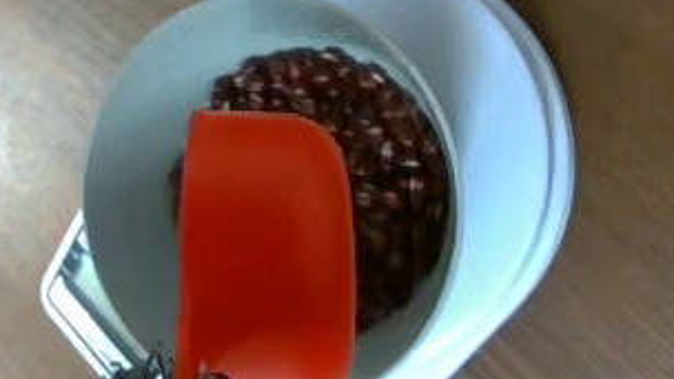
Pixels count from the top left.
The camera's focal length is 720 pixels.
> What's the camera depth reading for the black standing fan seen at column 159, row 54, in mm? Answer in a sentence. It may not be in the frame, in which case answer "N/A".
N/A
> which one is more distant pixel column 165, row 125 or the scoop seen at column 264, row 262
Answer in a sentence. It may not be in the frame, in which case answer "N/A".
Between pixel column 165, row 125 and the scoop seen at column 264, row 262, the object deeper in the scene is pixel column 165, row 125.
> Pixel column 127, row 275 closer than 300 millimeters to the lens?
yes
> Work out how far the bowl seen at column 138, row 131 is from the camera's viewpoint. (in mm) Answer in a sentence. It may not be in the frame, in which case answer "N/A".
Seen from the camera, the bowl seen at column 138, row 131 lies at a depth of 237 millimeters.
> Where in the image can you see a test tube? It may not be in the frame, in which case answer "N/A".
N/A
